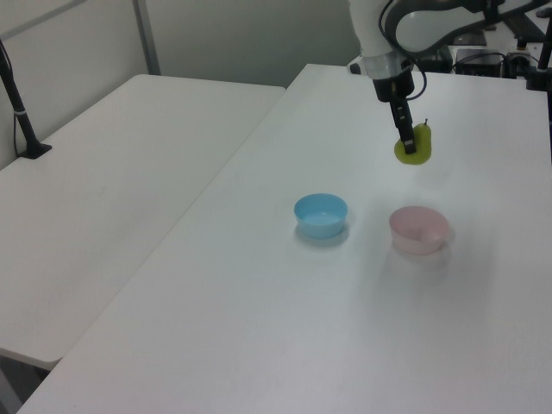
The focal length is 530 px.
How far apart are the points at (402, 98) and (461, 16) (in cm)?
22.8
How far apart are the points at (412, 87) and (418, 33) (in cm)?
20.2
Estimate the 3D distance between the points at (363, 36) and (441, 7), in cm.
17.7
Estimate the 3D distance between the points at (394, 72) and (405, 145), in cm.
16.1
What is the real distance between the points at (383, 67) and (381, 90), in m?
0.055
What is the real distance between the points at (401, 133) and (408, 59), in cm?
14.0
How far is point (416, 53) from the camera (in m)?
0.872
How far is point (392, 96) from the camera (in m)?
1.028
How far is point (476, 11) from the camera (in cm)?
81.4
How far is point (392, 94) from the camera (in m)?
1.026
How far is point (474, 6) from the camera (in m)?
0.811
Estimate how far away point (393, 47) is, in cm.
88.9
